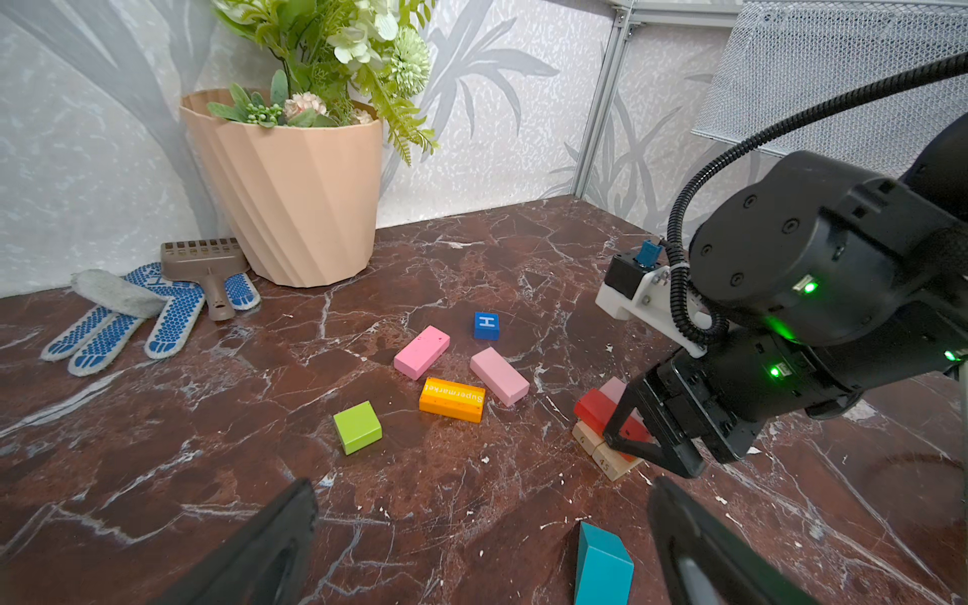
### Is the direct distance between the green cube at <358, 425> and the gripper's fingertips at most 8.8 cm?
No.

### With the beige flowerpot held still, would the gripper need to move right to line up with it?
No.

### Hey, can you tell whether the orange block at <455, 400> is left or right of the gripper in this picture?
Left.

